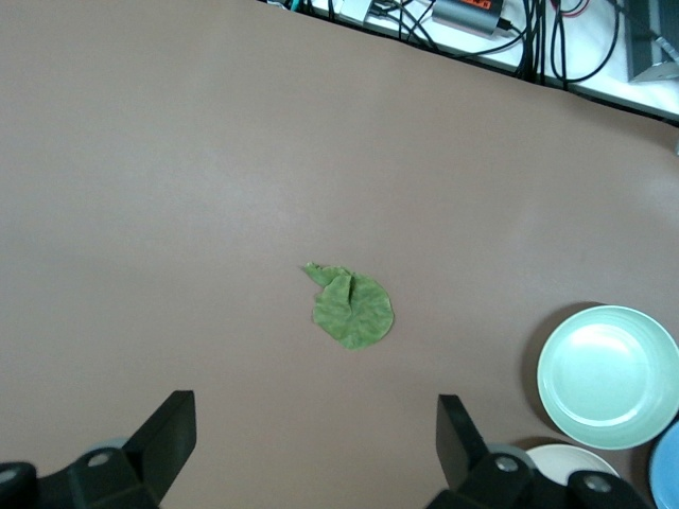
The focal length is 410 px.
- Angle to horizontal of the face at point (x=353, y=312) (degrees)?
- 6°
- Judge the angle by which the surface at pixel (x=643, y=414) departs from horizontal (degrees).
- 29°
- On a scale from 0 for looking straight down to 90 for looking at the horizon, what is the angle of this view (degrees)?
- 3°
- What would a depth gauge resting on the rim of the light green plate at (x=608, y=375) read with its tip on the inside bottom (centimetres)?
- 1.6 cm
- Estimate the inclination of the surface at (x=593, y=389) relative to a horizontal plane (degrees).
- 1°
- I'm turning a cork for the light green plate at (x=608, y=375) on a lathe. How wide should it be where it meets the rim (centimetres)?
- 18.5 cm
